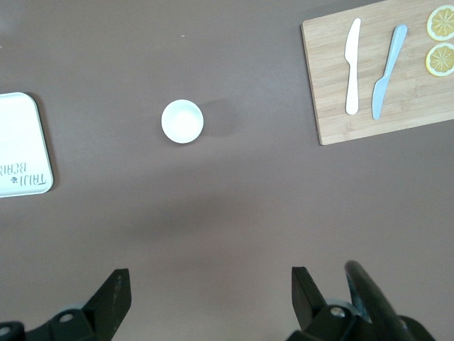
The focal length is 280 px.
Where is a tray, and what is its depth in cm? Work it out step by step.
Pixel: (25, 145)
Endpoints: (26, 94), (26, 195)
Size in the image = 195 - 94 = 101 px
Real size ~ 22.1 cm
Depth = focal length * real size / size in the image = 280 * 22.1 / 101 = 61.3 cm
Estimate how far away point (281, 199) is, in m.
0.59
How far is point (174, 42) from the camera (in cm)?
54.4
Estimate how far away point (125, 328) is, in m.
0.66
